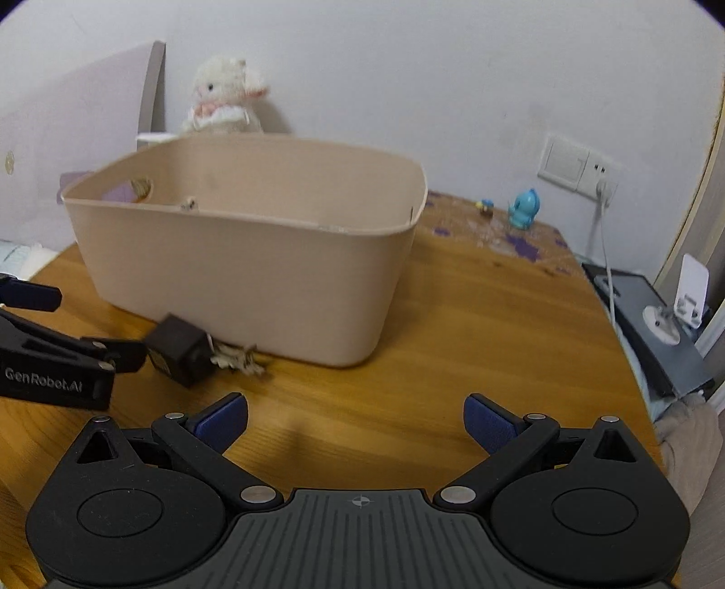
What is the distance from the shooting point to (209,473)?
62 mm

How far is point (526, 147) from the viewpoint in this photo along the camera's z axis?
0.492 m

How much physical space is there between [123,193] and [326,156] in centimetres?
21.8

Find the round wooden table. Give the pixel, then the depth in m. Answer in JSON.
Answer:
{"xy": [476, 326], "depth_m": 0.303}

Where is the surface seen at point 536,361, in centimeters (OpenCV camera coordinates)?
(15.9, 3.9, 27.8)

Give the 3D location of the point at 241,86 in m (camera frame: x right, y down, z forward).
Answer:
(-0.198, -0.379, 0.434)

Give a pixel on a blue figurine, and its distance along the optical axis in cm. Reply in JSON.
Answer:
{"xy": [524, 211], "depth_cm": 49.5}

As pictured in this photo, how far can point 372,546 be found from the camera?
0.045 meters

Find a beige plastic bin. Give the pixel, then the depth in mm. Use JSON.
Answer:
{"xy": [254, 281], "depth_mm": 185}

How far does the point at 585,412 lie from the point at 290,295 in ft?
0.840

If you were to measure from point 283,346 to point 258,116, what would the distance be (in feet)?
1.762

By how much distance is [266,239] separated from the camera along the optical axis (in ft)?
0.538

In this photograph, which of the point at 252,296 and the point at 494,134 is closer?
the point at 252,296

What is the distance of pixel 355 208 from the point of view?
345mm

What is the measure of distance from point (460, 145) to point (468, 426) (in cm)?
54.0

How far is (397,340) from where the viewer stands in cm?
27.7

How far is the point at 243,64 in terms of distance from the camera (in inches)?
16.59

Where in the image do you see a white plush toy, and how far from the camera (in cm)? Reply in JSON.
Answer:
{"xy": [224, 93], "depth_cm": 43.0}

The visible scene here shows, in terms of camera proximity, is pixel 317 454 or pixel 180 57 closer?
pixel 317 454

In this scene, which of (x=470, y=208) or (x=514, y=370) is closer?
(x=514, y=370)

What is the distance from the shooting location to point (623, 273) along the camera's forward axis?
1.786ft

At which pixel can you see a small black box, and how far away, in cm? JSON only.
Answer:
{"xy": [181, 349], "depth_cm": 19.9}
